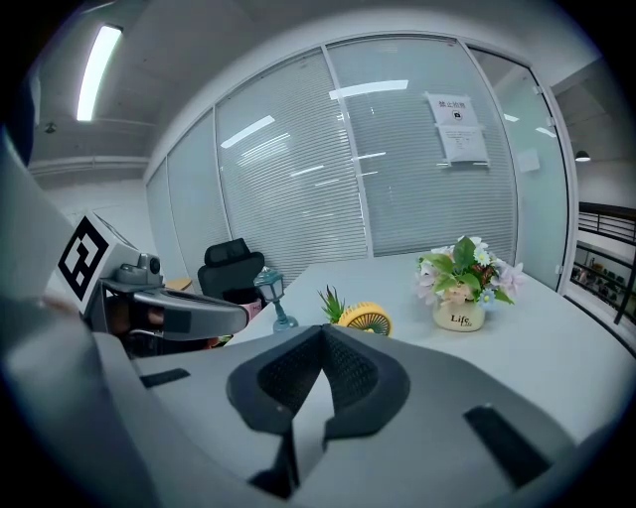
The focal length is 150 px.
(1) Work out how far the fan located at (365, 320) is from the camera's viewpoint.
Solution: Maybe 0.189m.
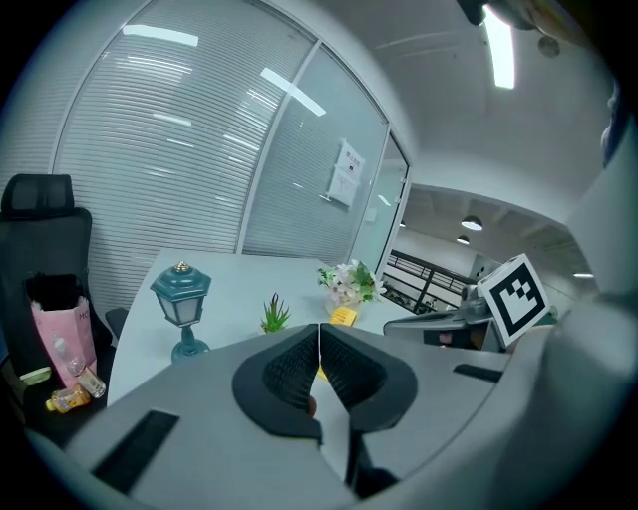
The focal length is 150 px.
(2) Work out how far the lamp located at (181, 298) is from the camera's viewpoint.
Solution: Maybe 0.136m.
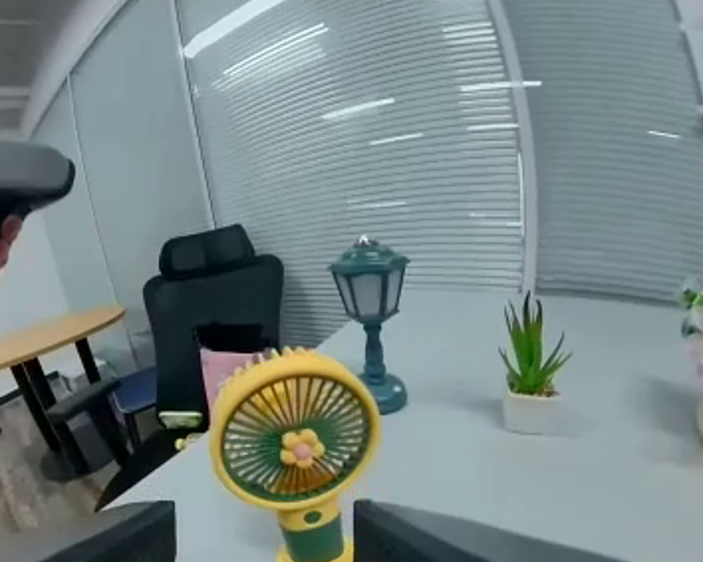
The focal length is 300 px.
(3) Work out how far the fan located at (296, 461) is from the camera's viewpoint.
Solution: Maybe 0.109m.
